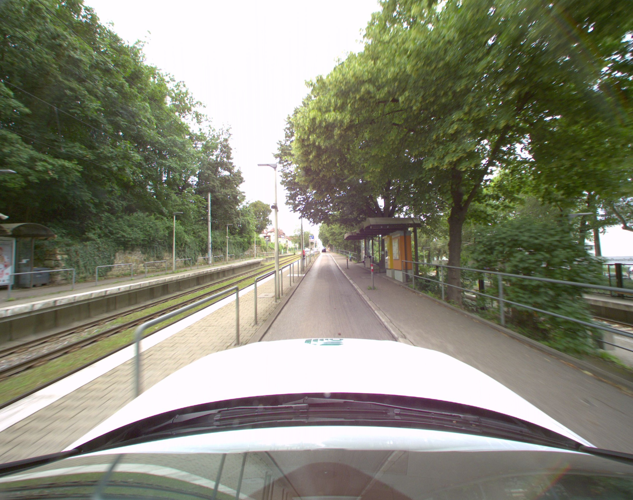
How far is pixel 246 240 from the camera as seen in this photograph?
1432 inches

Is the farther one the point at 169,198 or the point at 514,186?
the point at 169,198

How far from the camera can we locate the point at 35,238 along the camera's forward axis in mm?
10461

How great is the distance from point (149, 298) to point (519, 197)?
17.3 metres

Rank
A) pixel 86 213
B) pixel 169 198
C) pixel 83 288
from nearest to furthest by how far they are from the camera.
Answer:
pixel 83 288 → pixel 86 213 → pixel 169 198

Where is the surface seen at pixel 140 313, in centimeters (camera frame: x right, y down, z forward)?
(-762, 271, 998)

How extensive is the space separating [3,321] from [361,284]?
36.2 ft

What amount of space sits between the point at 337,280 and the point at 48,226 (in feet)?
49.6

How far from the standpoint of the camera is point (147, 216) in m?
20.3

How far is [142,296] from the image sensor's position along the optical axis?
41.4 ft

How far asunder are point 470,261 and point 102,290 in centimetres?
1320

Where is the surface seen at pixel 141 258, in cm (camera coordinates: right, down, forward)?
(-1254, 71, 1654)

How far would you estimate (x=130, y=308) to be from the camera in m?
11.5

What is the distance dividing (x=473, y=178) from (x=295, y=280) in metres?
8.12

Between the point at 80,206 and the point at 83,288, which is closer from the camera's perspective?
the point at 83,288

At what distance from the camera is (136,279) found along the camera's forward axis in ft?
44.1

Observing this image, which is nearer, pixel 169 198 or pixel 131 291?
pixel 131 291

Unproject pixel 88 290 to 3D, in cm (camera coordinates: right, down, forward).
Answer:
(-965, 174, 982)

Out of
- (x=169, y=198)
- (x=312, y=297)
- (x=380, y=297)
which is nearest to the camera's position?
(x=380, y=297)

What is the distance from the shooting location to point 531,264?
4.02 metres

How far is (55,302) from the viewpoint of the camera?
794cm

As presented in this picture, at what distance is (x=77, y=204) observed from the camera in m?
12.6

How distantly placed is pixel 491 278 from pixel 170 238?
21.8 metres
